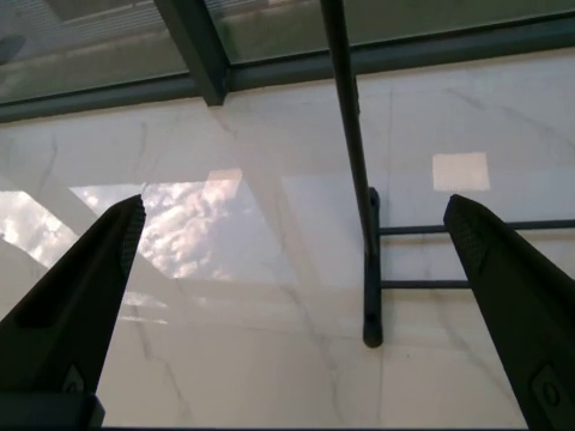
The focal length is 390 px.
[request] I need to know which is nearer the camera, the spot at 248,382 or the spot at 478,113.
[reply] the spot at 248,382
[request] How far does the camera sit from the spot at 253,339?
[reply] 887mm
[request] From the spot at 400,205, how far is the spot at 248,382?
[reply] 559mm
